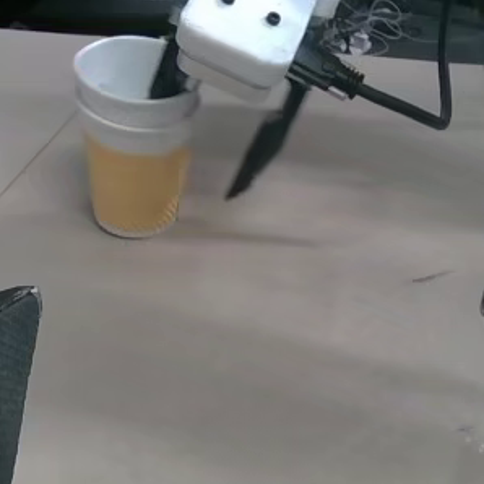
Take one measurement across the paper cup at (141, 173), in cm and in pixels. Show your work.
Real size ≈ 5.4 cm
Edge pixels: (89, 170), (185, 176)
Size in the image = √((185 - 89)² + (176 - 170)²) = 96 px
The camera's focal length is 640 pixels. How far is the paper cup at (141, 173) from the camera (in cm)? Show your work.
Distance from the camera = focal length × real size / size in the image = 640 × 5.4 / 96 = 36.0 cm
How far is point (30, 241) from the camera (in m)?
0.39
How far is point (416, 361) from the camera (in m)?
0.31
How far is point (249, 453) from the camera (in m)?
0.27
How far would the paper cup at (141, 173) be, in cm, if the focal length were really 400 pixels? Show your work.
Distance from the camera = focal length × real size / size in the image = 400 × 5.4 / 96 = 22.5 cm
